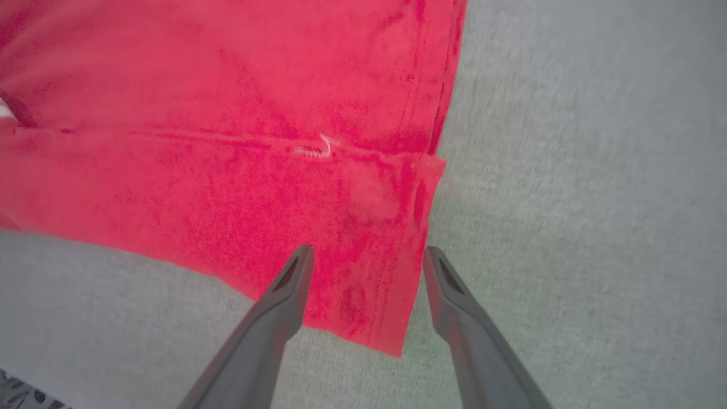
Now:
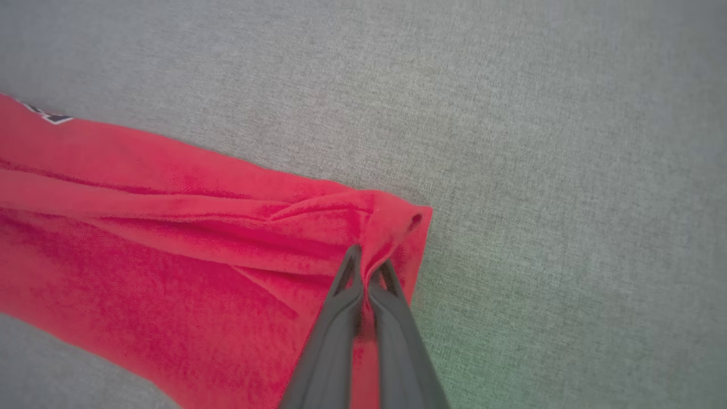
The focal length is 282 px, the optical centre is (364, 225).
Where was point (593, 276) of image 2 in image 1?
[602, 151]
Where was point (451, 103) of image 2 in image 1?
out of view
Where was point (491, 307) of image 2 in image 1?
[513, 184]
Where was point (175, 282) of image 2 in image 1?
[222, 193]
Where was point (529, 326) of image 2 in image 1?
[546, 198]
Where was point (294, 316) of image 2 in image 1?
[339, 208]
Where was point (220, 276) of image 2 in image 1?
[265, 183]
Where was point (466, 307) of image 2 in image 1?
[491, 186]
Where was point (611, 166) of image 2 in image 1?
[619, 51]
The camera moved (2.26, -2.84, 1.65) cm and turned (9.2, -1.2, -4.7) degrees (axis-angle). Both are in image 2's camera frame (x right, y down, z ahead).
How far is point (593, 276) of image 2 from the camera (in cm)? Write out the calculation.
Match in image 1: (602, 151)
Lens distortion: small
Without the rotation = (602, 151) rotated by (-9.2, 1.2, 4.7) degrees = (610, 217)
Shift in y = 217 - 276 = -59 px
Pixels from centre = 217 - 225 = -8 px
Depth = (focal length * move down - pixels from centre * move ahead) / shift = (282 * (-2.84) - (-8) * 1.65) / (-59) = (-800.88 - (-13.2)) / (-59) = -787.68 / (-59) = 13.4 cm
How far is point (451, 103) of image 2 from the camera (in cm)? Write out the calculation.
Match in image 1: out of view, so can't triangulate
Estimated depth ~ 15.9 cm
